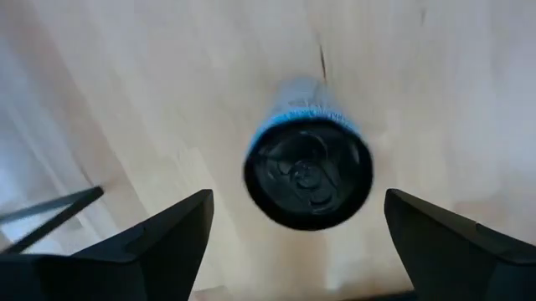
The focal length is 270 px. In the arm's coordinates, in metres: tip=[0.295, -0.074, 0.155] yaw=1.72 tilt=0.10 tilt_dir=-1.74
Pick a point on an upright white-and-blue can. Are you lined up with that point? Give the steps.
Upright white-and-blue can: at (307, 173)
Going straight down, the gripper lands at: (295, 198)
Offset right in the picture ≈ 0.004 m
Offset up in the picture ≈ 0.012 m
Picture right, in the arm's axes = (cos(yaw), sin(yaw)) = (cos(1.72), sin(1.72)) = (-0.149, 0.989)
Picture up, in the arm's axes = (-sin(yaw), cos(yaw)) = (-0.989, -0.149)
Move = offset right × picture right + offset up × picture up = 0.004 × (-0.149, 0.989) + 0.012 × (-0.989, -0.149) = (-0.012, 0.002) m
Target = tip + move = (0.295, -0.074) + (-0.012, 0.002) = (0.283, -0.072) m
Distance to move = √((-0.012)² + 0.002²) = 0.012 m
Lined up (within 0.02 m)? 0.012 < 0.02, so yes
